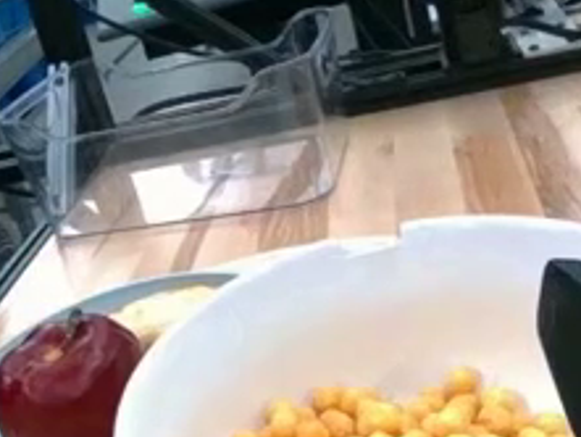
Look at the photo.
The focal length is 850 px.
Could you tell me how far apart the spot at (132, 132) and the spot at (46, 390) really are?
=> 35.8 cm
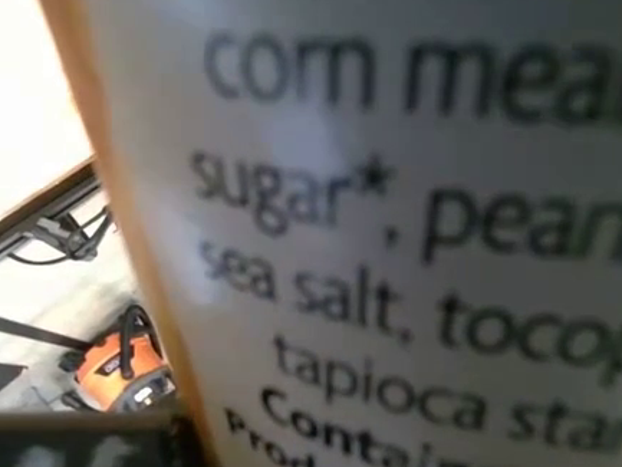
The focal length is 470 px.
Could you tell me how far apart the spot at (491, 336) and the spot at (539, 359) really are?
=> 0.3 cm
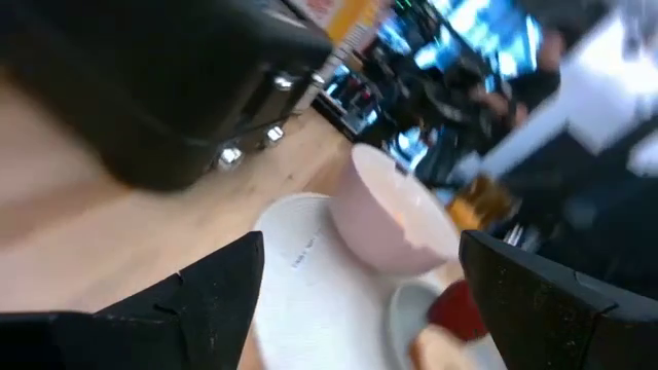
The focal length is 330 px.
Could you tell me how far apart the spot at (358, 243) and the spot at (281, 229) really are?
=> 8.6 cm
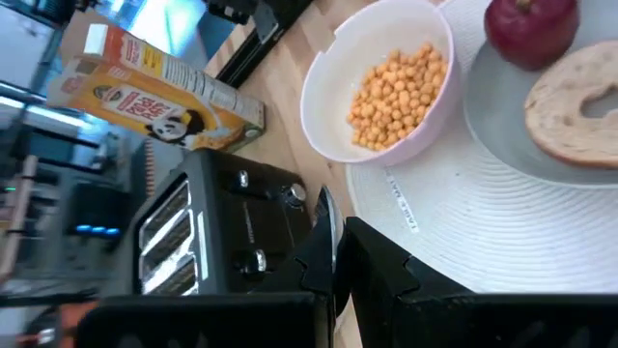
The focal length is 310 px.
Could you tell me how far apart the spot at (597, 280) and the spot at (244, 15) really are?
=> 53.8 cm
